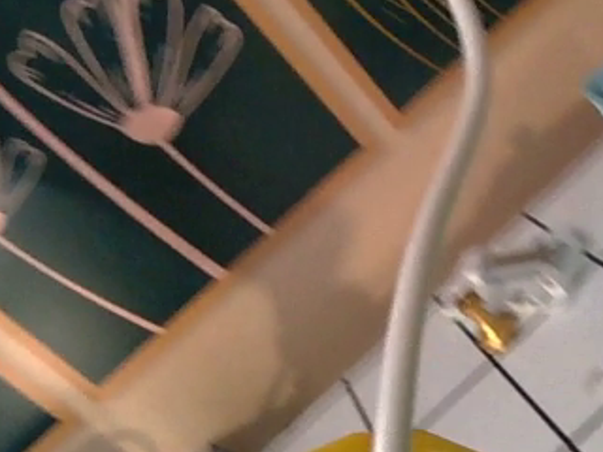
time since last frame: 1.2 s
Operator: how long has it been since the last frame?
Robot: 1.2 s
Operator: depth of the point at (x=108, y=345)
Use centimetres. Digits only.
Robot: 64.7
Operator: Please compare the point at (x=270, y=287) and the point at (x=554, y=390) and say which is nearer to the camera.
Robot: point at (x=554, y=390)
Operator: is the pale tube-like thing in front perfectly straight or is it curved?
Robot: it's gently curved.
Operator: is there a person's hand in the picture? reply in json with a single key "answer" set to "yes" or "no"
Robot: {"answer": "no"}
Operator: What distance is the point at (x=515, y=294) from the camera at, in centimetres? Digits only.
Robot: 51.4
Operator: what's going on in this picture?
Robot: a blurry, tilted close-up shows a pale tube-like thing in front of a wooden-looking frame with dark panels and painted flowers, next to a white surface with dark lines and a small clear and gold item on it.
Operator: Looking at this photo, what's the depth of the point at (x=304, y=253), in centimetres? Digits only.
Robot: 65.5
